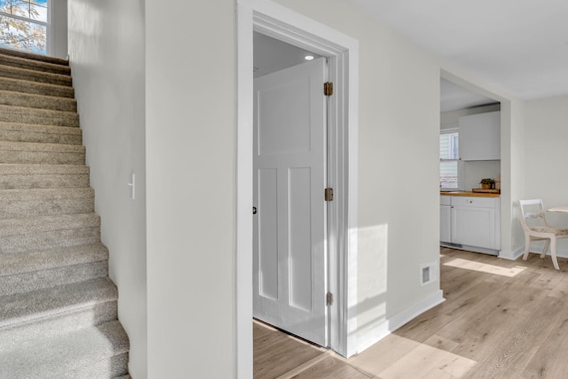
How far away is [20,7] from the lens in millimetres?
5324

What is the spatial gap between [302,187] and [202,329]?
4.18 ft

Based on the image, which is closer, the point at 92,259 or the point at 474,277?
the point at 92,259

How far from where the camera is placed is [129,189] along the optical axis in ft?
5.49

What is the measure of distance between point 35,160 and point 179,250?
1.93 metres

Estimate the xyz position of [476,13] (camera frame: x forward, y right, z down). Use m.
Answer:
(2.38, 1.33, -1.22)

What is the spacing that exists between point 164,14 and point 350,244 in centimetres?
172

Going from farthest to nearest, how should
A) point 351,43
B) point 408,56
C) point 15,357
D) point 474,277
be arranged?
point 474,277
point 408,56
point 351,43
point 15,357

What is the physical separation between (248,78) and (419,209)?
201 centimetres

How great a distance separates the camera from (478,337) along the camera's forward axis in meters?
2.60

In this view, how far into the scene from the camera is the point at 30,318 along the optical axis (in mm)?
1630

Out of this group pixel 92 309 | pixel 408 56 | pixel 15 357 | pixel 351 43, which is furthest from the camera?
pixel 408 56

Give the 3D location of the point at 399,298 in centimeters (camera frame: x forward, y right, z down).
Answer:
(283, 93, 88)

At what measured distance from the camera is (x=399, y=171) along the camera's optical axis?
279 cm

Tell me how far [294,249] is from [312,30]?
1534 millimetres

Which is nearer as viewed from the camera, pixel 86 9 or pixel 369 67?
pixel 369 67

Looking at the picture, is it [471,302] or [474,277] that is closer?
[471,302]

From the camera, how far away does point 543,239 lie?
188 inches

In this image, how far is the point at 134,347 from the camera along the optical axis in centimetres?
161

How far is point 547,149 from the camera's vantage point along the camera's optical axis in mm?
5137

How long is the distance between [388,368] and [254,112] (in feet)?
6.87

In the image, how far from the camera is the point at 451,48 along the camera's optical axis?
304 centimetres

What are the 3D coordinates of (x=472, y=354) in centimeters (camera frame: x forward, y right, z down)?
(235, 126, 110)
